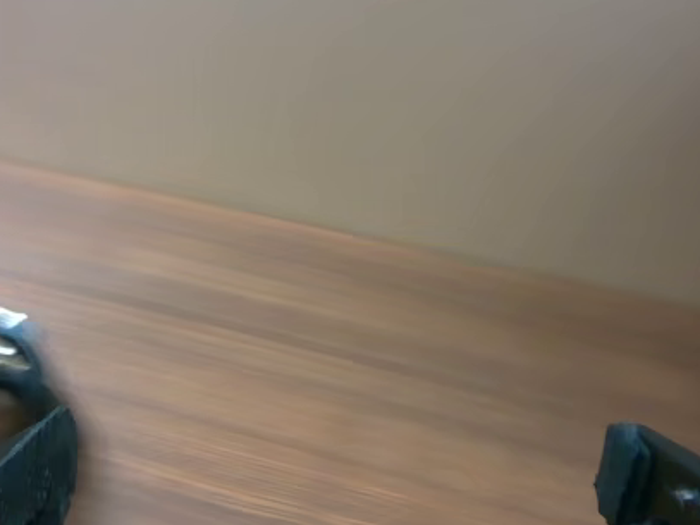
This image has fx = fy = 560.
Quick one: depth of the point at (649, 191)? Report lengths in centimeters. That's 57.4 cm.
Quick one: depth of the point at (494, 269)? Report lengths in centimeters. That's 61.2 cm.
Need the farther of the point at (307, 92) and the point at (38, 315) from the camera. The point at (307, 92), I'd say.
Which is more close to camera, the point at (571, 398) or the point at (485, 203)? The point at (571, 398) is in front.
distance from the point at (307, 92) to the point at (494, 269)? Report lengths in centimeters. 27.8 cm or so.
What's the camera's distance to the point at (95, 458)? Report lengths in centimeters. I'd estimate 31.0 cm.
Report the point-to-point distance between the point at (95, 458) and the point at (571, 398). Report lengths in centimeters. About 33.1 cm, straight-line.
